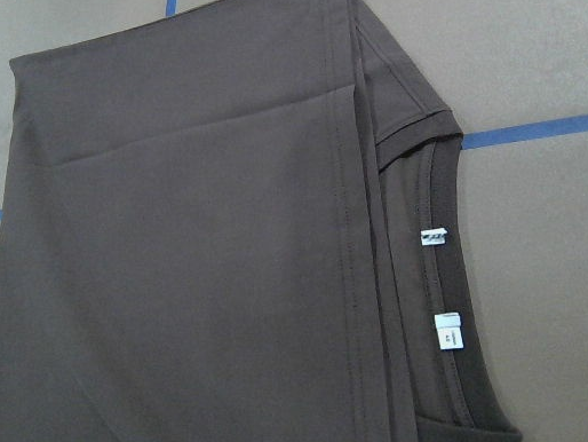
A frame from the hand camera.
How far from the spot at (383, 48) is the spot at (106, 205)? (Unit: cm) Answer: 24.0 centimeters
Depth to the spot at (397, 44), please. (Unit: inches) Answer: 14.2 inches
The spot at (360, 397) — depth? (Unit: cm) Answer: 29.7 centimeters
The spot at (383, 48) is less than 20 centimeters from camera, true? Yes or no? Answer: No
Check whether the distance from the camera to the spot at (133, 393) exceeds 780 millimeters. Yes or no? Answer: No
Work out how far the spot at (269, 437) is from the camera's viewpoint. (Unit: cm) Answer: 30.9 centimeters
